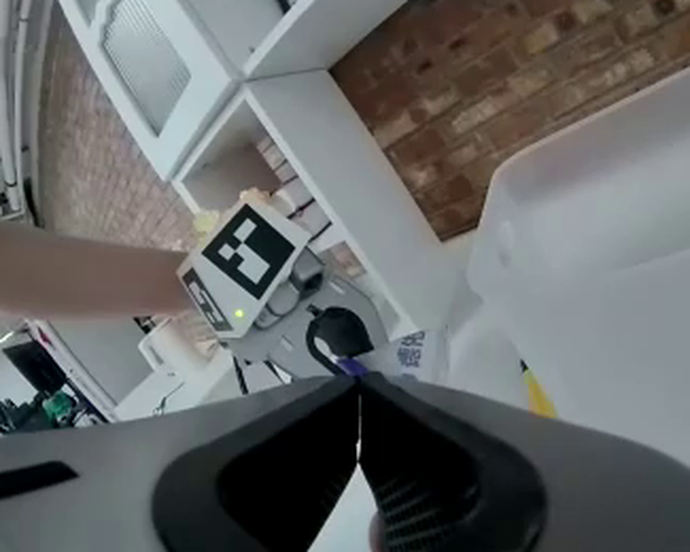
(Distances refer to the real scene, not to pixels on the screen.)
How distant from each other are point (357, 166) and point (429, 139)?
206mm

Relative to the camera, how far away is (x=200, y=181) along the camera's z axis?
583mm

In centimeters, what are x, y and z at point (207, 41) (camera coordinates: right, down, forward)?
(-18.9, -30.2, 33.7)

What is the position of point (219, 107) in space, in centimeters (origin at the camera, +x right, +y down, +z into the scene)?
(-18.3, -23.5, 40.2)

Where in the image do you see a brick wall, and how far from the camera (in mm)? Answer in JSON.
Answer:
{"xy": [550, 30], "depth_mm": 379}

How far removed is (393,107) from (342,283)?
47.9 cm

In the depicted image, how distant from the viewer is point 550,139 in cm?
28.5

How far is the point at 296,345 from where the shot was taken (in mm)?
247

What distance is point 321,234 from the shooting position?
1.730ft

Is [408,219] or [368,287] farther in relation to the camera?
[368,287]

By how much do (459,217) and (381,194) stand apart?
244mm

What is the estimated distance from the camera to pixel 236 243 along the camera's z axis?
0.213m

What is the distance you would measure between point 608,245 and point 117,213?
6.346 feet

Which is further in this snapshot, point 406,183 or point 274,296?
point 406,183

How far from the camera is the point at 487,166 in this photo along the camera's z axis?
22.90 inches

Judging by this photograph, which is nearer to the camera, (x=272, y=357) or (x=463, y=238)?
(x=272, y=357)

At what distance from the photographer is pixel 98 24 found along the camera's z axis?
1.312 feet

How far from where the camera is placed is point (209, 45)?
0.339 m
